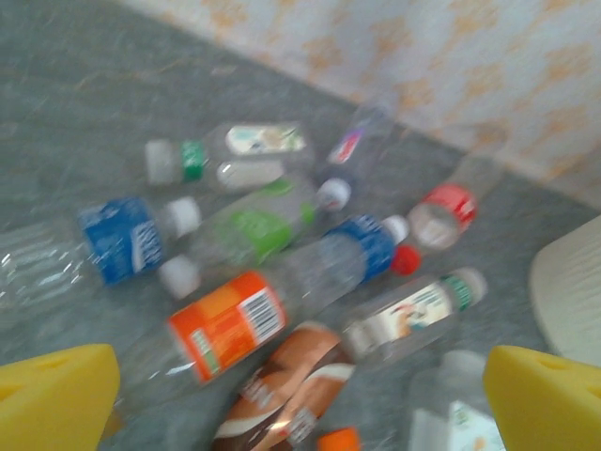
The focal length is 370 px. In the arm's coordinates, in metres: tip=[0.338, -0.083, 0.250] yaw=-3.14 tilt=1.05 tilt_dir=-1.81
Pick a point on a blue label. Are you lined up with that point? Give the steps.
Blue label: pixel (119, 227)
Where the gripper would land if it went straight down: (188, 421)
Error right in the image ~ -0.075 m
Error up in the image ~ 0.121 m
Image right, in the arm's axes = (cos(yaw), sin(yaw)) = (cos(-3.14), sin(-3.14)) = (-1.000, -0.002)
Image up, in the arm's axes = (-sin(yaw), cos(yaw)) = (0.002, -1.000)
Move = error right * image right + error up * image up = -0.075 * (-1.000, -0.002) + 0.121 * (0.002, -1.000) = (0.075, -0.121) m
New position = tip + move = (0.338, -0.083) + (0.075, -0.121) = (0.413, -0.204) m
Length of the move = sqrt(0.075**2 + (-0.121)**2) = 0.142 m
Lined up (within 0.02 m)? 0.142 >= 0.02, so no
